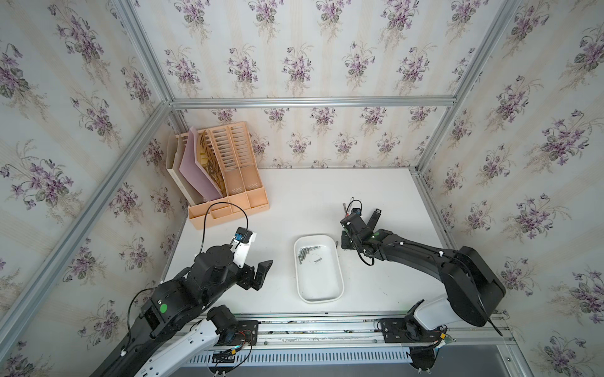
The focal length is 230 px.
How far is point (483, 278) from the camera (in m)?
0.455
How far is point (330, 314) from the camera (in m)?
0.801
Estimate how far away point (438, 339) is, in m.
0.734
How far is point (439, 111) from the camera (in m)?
1.020
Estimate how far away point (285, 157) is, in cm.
122.0
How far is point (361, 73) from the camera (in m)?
0.915
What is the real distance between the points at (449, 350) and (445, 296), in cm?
33.1
